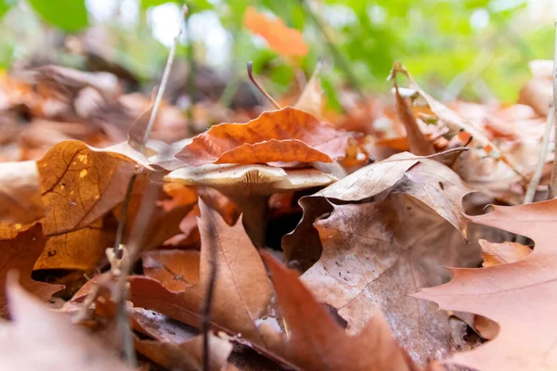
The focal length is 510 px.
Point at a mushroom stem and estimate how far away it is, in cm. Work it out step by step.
Pixel: (252, 214)
Edge pixels: (244, 195), (264, 245)
Size in pixels = √((264 - 244)² + (245 - 195)²) = 54 px
Physical size ≈ 2.4 cm
Depth = focal length · physical size / size in pixels = 510 · 2.4 / 54 = 22.7 cm
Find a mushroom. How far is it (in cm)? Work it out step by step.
Pixel: (250, 186)
Edge pixels: (164, 179), (335, 181)
Size in pixels = √((335 - 164)² + (181 - 179)²) = 171 px
Physical size ≈ 6.4 cm
Depth = focal length · physical size / size in pixels = 510 · 6.4 / 171 = 19.1 cm
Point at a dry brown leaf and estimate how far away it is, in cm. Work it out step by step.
Pixel: (381, 185)
Edge pixels: (282, 239), (455, 174)
Size in pixels = √((455 - 282)² + (239 - 174)²) = 185 px
Physical size ≈ 7.1 cm
Depth = focal length · physical size / size in pixels = 510 · 7.1 / 185 = 19.6 cm
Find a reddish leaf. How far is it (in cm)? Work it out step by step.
Pixel: (267, 140)
Edge pixels: (176, 155), (345, 134)
Size in pixels = √((345 - 176)² + (155 - 134)²) = 170 px
Physical size ≈ 6.8 cm
Depth = focal length · physical size / size in pixels = 510 · 6.8 / 170 = 20.4 cm
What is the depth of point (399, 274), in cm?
19.4
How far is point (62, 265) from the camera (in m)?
0.204
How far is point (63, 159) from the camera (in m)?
0.193
